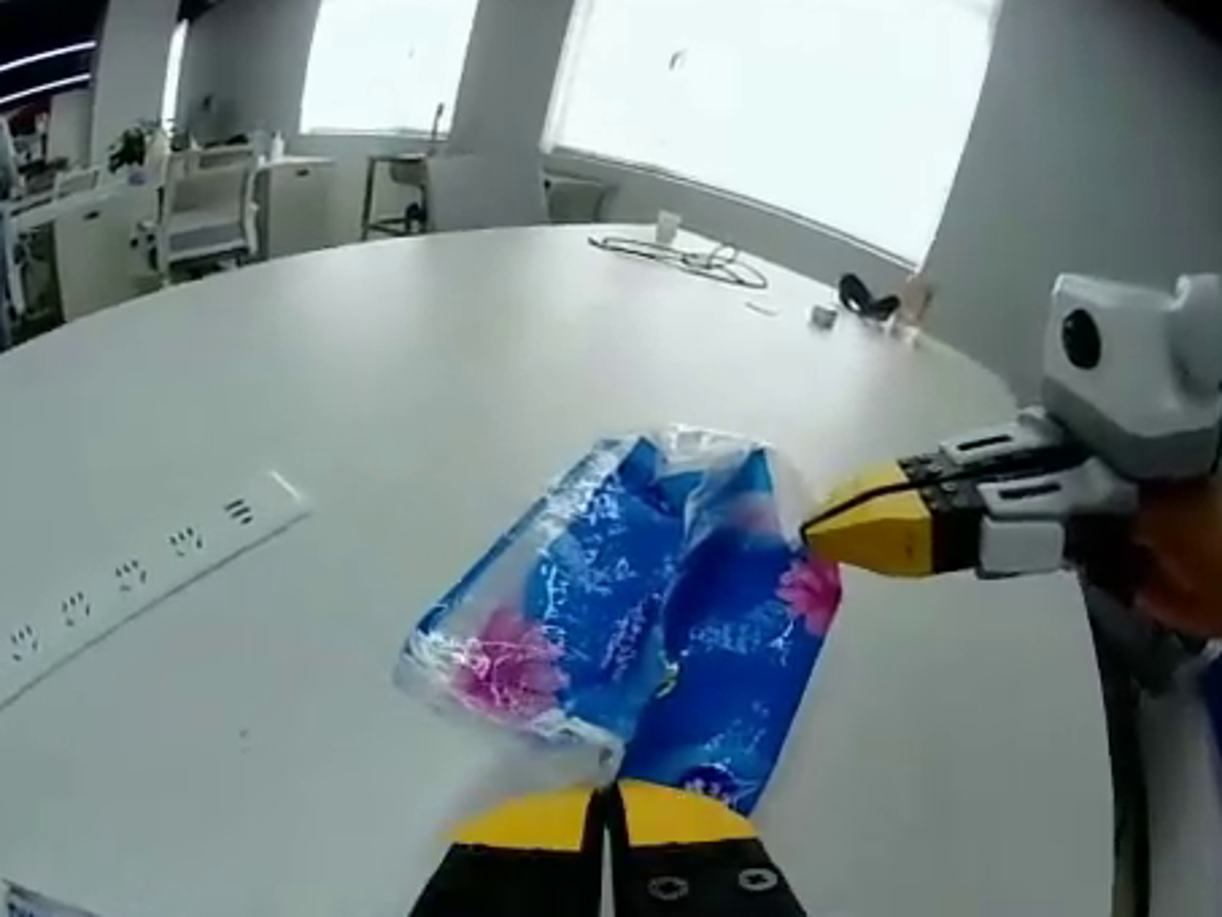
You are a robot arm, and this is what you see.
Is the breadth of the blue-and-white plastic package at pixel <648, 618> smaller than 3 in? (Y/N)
N

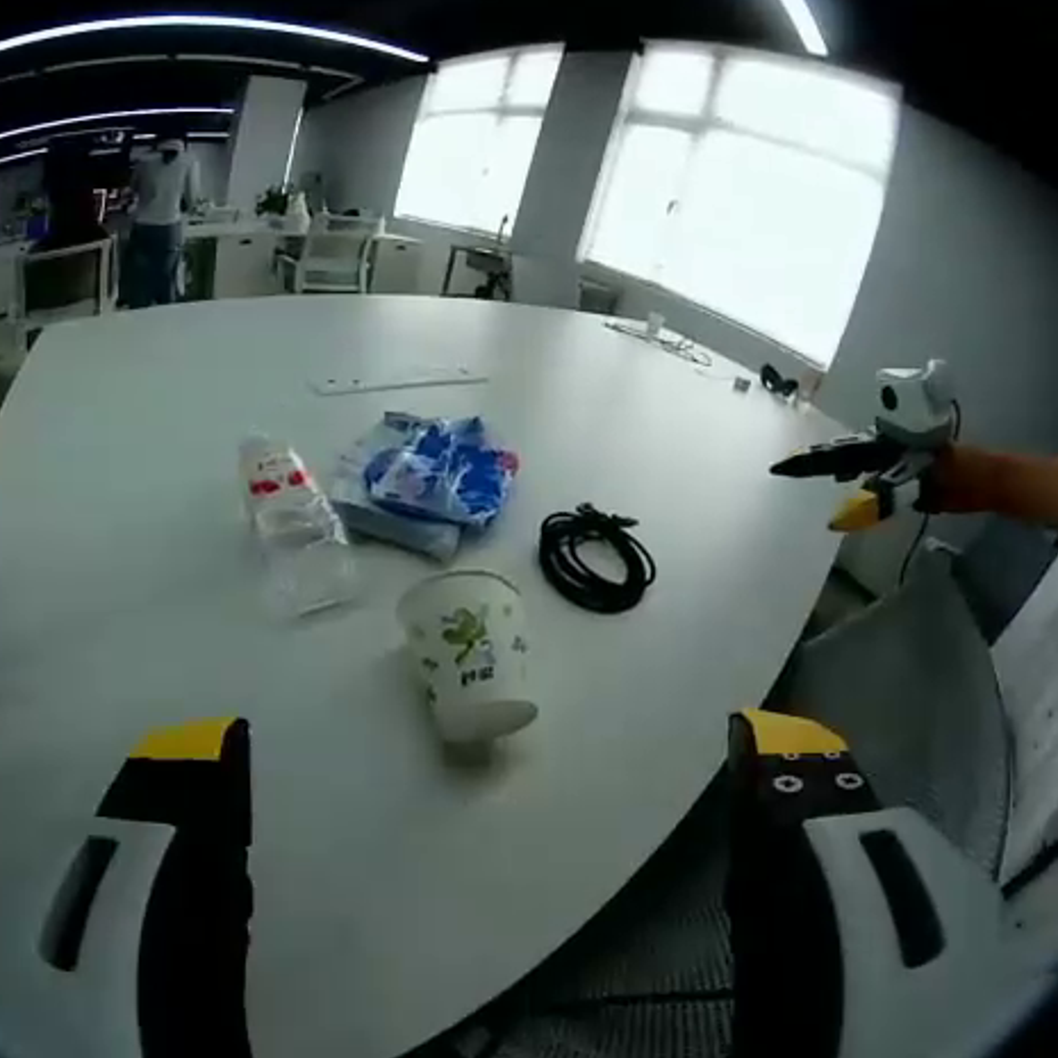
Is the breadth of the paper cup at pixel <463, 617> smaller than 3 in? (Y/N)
Y

